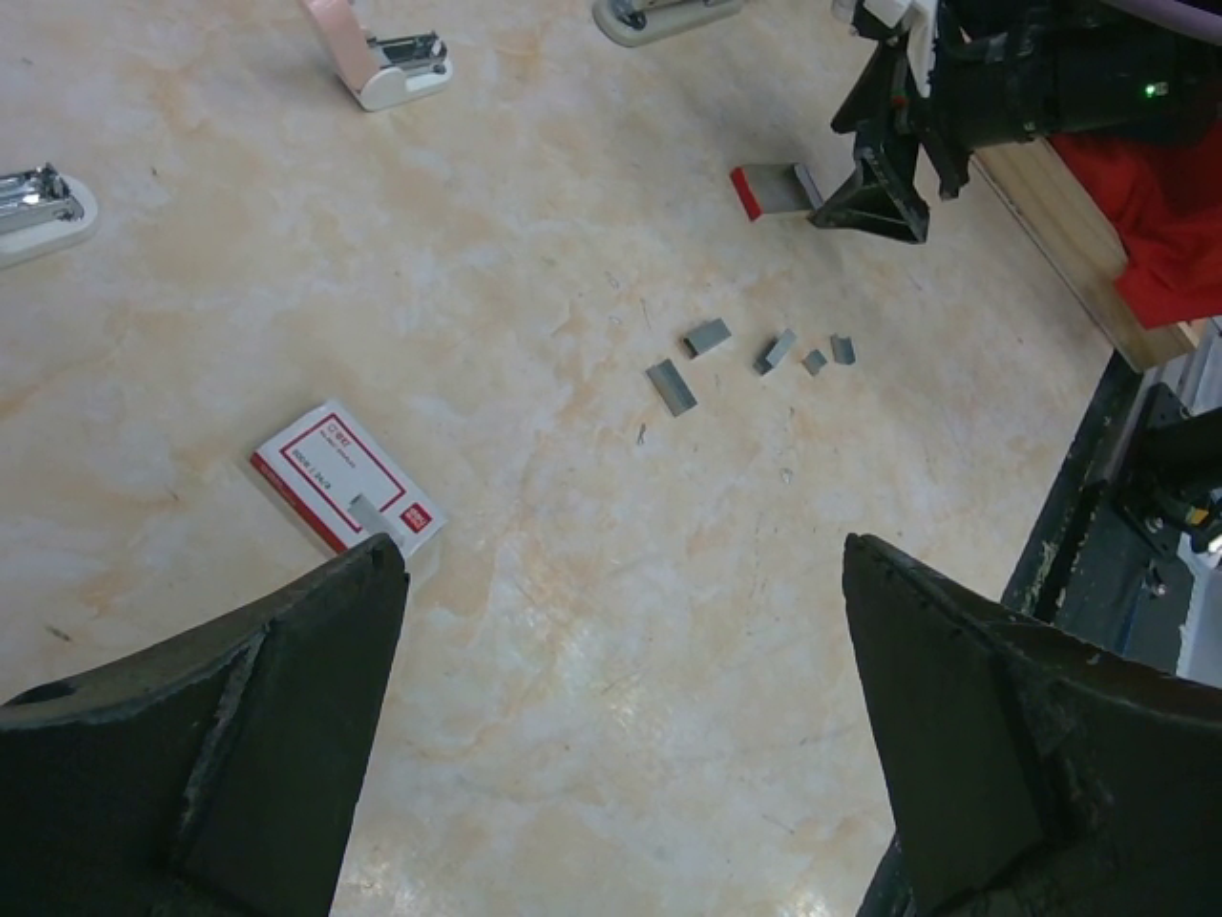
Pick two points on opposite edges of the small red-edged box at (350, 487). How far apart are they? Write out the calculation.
Real span ≈ 4.1 cm
Edges: (309, 526), (387, 453)
Apparent span = √((387 − 309)² + (526 − 453)²) = 107 px
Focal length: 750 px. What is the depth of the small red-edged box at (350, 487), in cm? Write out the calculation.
Depth = focal length × real span / apparent span = 750 × 4.1 / 107 = 28.7 cm
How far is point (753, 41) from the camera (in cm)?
56.4
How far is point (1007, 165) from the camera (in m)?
0.662
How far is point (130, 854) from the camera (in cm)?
6.8
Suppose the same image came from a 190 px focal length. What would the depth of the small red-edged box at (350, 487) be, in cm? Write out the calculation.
Depth = focal length × real span / apparent span = 190 × 4.1 / 107 = 7.3 cm
